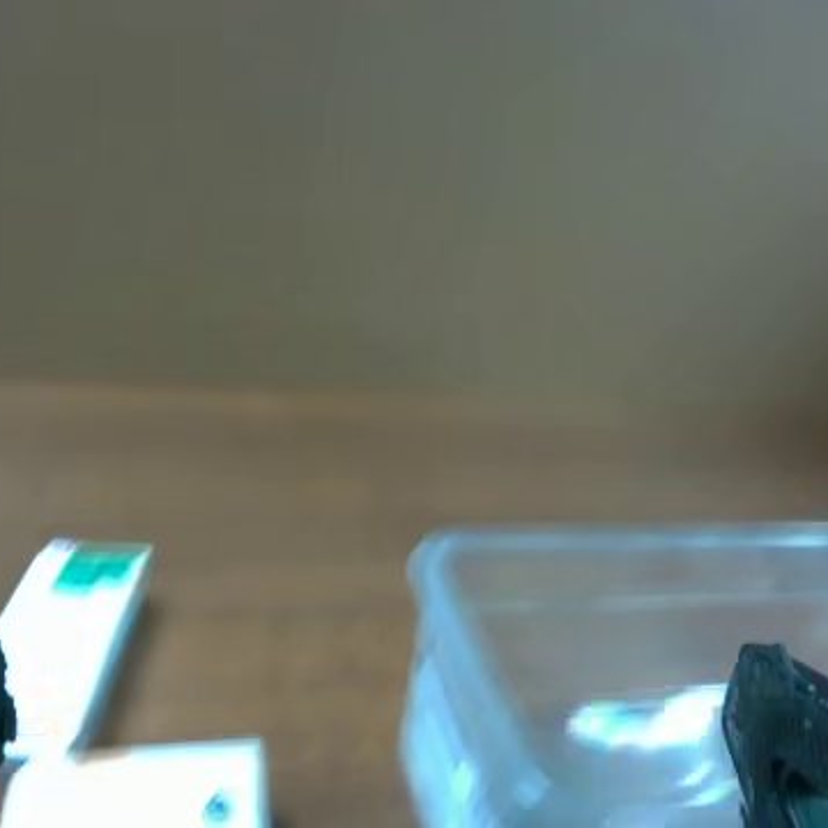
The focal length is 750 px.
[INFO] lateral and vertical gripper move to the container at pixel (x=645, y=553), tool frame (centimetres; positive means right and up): [+12, -12]
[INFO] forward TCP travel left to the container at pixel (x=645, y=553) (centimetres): 19
